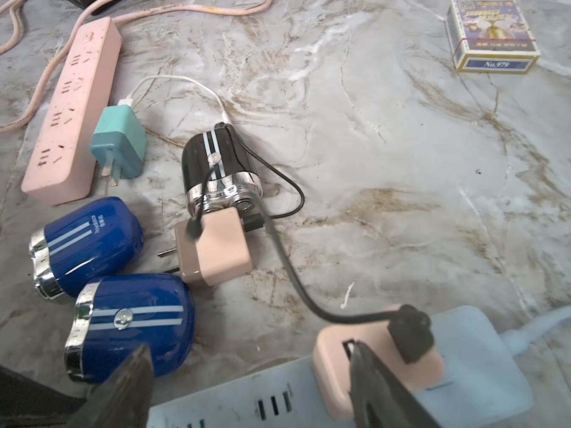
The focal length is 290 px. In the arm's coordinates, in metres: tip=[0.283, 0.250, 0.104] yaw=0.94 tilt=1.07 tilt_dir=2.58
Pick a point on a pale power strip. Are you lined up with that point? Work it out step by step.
Pale power strip: at (58, 175)
Spot straight below the gripper: (267, 374)
Gap right in the picture ≈ -0.161 m
Gap up in the picture ≈ 0.126 m
Picture right, in the arm's axes = (cos(yaw), sin(yaw)) = (cos(0.94), sin(0.94)) = (0.590, 0.808)
Picture up, in the arm's axes = (-sin(yaw), cos(yaw)) = (-0.808, 0.590)
Move = gap right · picture right + gap up · picture up = -0.161 · (0.590, 0.808) + 0.126 · (-0.808, 0.590) = (-0.197, -0.056) m
New position = tip + move = (0.283, 0.250) + (-0.197, -0.056) = (0.086, 0.194) m
Length of the move = √((-0.197)² + (-0.056)²) = 0.205 m
Lined up (within 0.02 m)? 0.205 ≥ 0.02, so no
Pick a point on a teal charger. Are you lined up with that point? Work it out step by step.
Teal charger: at (118, 139)
Spot straight below the gripper: (267, 374)
Gap right in the picture ≈ -0.112 m
Gap up in the picture ≈ 0.148 m
Picture right, in the arm's axes = (cos(yaw), sin(yaw)) = (cos(0.94), sin(0.94)) = (0.590, 0.808)
Picture up, in the arm's axes = (-sin(yaw), cos(yaw)) = (-0.808, 0.590)
Move = gap right · picture right + gap up · picture up = -0.112 · (0.590, 0.808) + 0.148 · (-0.808, 0.590) = (-0.186, -0.003) m
New position = tip + move = (0.283, 0.250) + (-0.186, -0.003) = (0.097, 0.247) m
Length of the move = √((-0.186)² + (-0.003)²) = 0.186 m
Lined up (within 0.02 m)? 0.186 ≥ 0.02, so no
